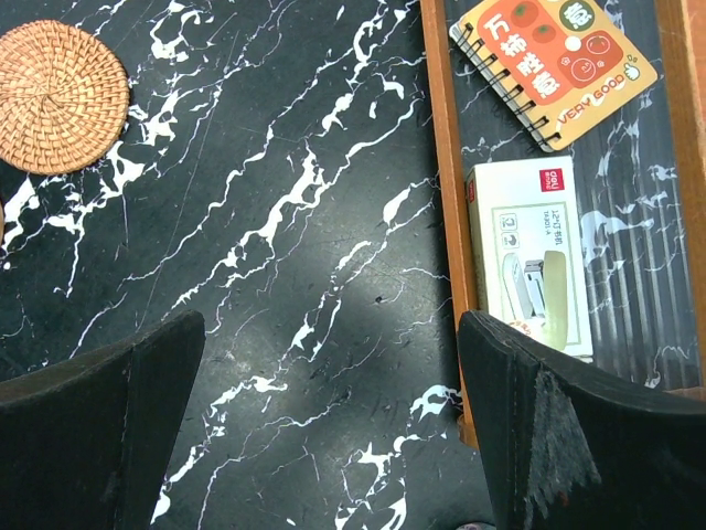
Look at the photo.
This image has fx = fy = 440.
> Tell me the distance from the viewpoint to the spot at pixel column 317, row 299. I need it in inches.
10.8in.
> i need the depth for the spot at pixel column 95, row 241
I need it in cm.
27.4cm.
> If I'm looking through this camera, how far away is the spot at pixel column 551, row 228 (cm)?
23.7cm.
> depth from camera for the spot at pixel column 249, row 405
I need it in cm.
27.0cm.
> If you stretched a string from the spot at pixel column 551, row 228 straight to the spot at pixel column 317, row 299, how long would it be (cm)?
14.3cm.
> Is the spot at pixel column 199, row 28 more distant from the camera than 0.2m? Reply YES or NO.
YES.
